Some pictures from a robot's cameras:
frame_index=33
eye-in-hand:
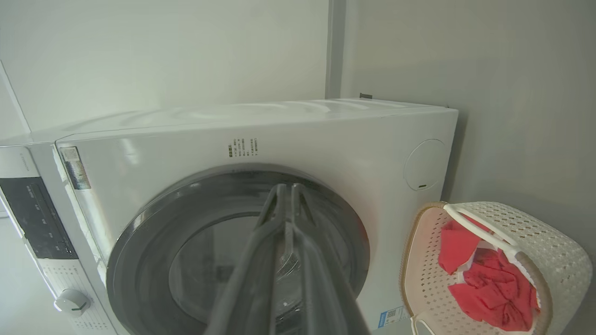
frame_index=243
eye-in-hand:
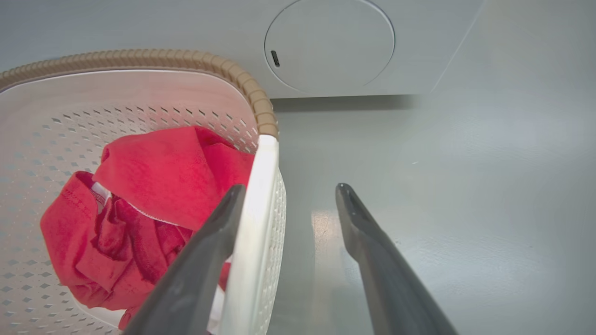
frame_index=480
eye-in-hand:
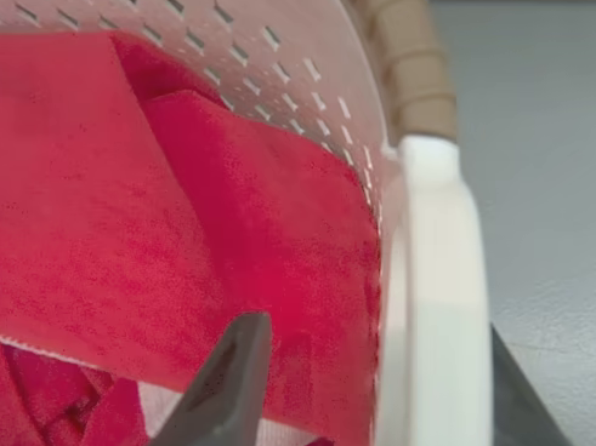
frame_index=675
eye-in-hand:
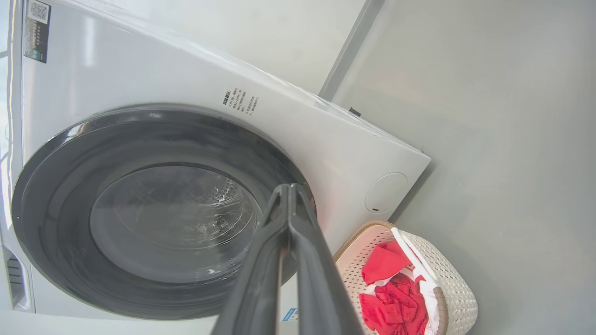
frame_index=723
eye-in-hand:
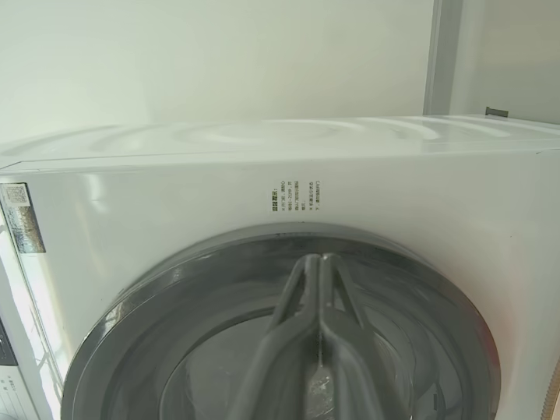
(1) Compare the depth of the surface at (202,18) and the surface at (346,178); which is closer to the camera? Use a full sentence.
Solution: Of the surface at (202,18) and the surface at (346,178), the shallower in depth is the surface at (346,178).
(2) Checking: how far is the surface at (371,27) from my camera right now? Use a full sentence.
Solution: From the viewpoint of this photo, the surface at (371,27) is 93 cm away.
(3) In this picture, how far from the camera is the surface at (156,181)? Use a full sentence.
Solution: The surface at (156,181) has a depth from the camera of 39 cm.
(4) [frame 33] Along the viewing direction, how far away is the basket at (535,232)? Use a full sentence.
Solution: Relative to the camera, the basket at (535,232) sits at a depth of 31 cm.
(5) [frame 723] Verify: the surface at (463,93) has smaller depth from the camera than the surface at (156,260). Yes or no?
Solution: no
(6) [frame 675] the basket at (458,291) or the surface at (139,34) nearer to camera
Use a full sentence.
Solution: Of the basket at (458,291) and the surface at (139,34), nearest the camera position is the surface at (139,34).
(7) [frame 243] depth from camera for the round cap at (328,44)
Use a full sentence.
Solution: The distance between the camera and the round cap at (328,44) comes out to 21 cm.
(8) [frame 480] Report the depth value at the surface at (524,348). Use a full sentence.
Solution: The distance from the camera to the surface at (524,348) is 21 cm.
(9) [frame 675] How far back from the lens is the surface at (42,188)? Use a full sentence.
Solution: As far as I can tell, the surface at (42,188) is 31 cm from the camera.
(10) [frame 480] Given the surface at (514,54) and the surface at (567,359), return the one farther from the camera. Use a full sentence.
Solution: Ranking the surface at (514,54) and the surface at (567,359) by depth, the farther comes out as the surface at (514,54).
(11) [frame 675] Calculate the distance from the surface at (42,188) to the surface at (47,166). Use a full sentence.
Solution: The straight-line distance between the surface at (42,188) and the surface at (47,166) is 4 cm.
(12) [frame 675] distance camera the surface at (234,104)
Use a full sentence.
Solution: The surface at (234,104) appears at a camera distance of 35 cm.
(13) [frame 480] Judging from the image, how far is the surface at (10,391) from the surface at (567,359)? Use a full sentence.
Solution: The vector from the surface at (10,391) to the surface at (567,359) has a length of 18 cm.
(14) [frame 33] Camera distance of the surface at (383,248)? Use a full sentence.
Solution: The surface at (383,248) sits 53 cm from the camera.
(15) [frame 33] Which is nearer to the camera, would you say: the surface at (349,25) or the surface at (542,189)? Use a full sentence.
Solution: The surface at (349,25) and the surface at (542,189) differ in depth, and the closer of them is the surface at (542,189).
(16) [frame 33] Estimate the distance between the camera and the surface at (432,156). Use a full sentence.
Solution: The estimated depth of the surface at (432,156) from the camera is 48 cm.
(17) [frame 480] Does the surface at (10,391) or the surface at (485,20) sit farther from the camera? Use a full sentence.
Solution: Depth comparison of the surface at (10,391) and the surface at (485,20): the farther is the surface at (485,20).
